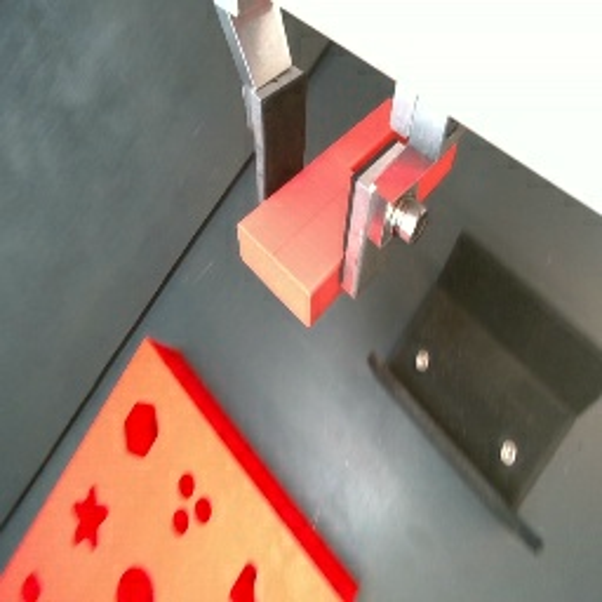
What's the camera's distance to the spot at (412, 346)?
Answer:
298 millimetres
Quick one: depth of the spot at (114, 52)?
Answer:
321 millimetres
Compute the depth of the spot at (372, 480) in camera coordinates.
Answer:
294 millimetres
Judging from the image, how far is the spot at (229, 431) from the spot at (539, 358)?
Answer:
243 millimetres
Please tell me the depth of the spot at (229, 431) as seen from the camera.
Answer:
313 millimetres
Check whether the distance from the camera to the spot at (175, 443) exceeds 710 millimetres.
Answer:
no
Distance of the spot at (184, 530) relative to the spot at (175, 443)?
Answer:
51 millimetres
